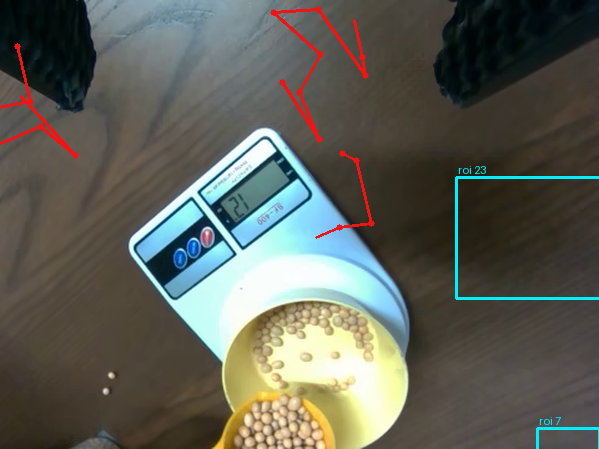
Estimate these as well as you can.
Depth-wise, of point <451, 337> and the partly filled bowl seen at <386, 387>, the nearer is the partly filled bowl seen at <386, 387>.
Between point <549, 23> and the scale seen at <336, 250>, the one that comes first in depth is point <549, 23>.
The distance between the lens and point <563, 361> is 0.346 m.
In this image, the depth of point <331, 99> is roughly 0.290 m.
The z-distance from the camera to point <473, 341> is 0.343 m.
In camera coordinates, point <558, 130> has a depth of 0.293 m.
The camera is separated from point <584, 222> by 0.312 m.
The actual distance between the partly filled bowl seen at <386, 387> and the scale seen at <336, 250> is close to 0.099 m.
